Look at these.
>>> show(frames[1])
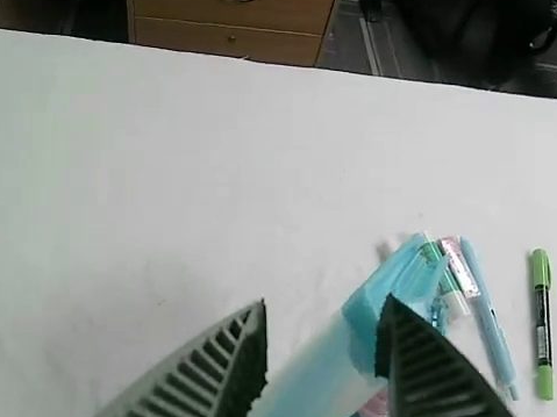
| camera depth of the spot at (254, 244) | 0.432 m |
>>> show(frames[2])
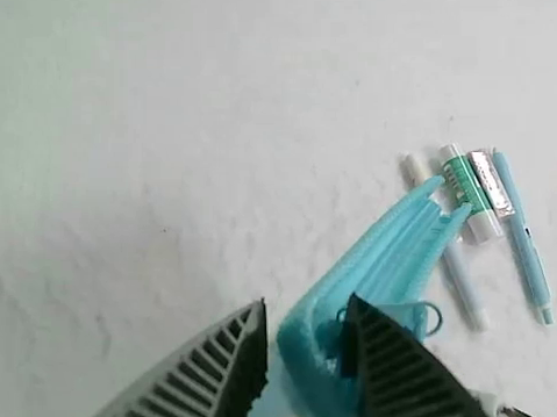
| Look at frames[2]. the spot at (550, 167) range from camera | 0.423 m |
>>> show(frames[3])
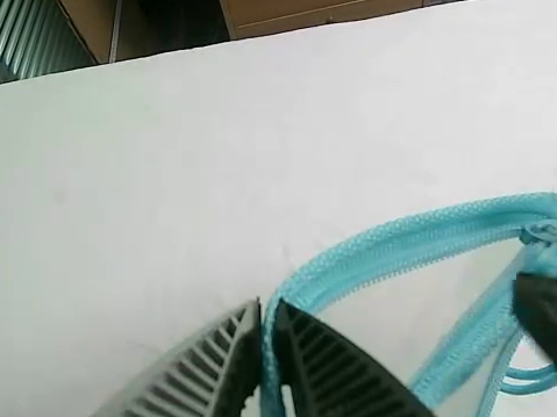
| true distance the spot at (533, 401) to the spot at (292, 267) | 0.158 m |
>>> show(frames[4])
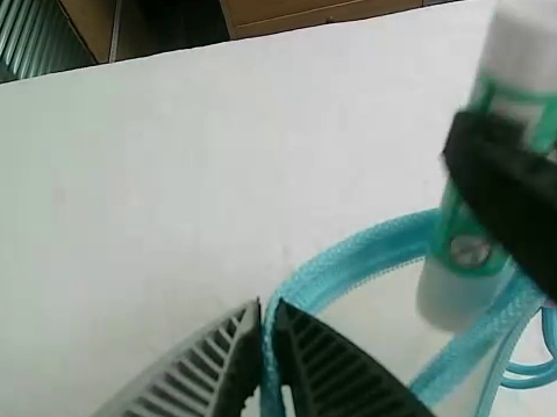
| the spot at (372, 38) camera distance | 0.438 m |
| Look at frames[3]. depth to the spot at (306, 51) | 0.441 m |
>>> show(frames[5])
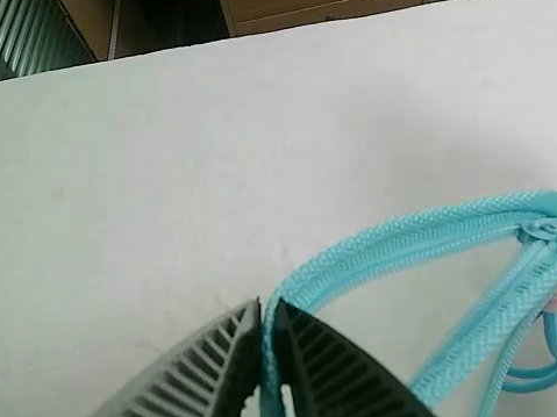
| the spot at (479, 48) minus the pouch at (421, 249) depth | 0.268 m |
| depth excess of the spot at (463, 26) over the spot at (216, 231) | 0.063 m |
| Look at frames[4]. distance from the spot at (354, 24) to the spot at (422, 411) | 0.411 m |
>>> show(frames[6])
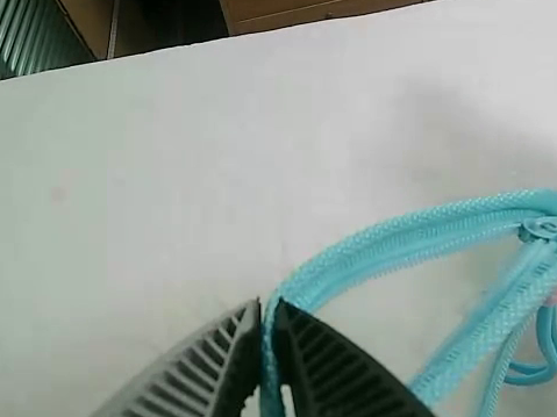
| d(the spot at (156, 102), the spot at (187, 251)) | 0.144 m |
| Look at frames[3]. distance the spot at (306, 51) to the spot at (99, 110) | 0.179 m |
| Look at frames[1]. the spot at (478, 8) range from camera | 1.897 m |
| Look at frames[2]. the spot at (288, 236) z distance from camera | 0.368 m |
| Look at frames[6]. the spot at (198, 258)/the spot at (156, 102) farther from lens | The spot at (156, 102) |
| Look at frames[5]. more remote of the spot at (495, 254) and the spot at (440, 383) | The spot at (495, 254) |
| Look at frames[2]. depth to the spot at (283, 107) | 0.409 m |
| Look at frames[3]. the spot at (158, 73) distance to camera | 0.452 m |
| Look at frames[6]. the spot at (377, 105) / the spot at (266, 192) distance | 0.111 m |
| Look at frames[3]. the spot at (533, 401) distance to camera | 0.284 m |
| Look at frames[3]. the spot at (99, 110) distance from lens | 0.440 m |
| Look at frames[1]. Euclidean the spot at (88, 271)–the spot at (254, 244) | 0.127 m |
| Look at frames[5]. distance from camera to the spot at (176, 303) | 0.343 m |
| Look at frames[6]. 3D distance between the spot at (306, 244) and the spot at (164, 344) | 0.110 m |
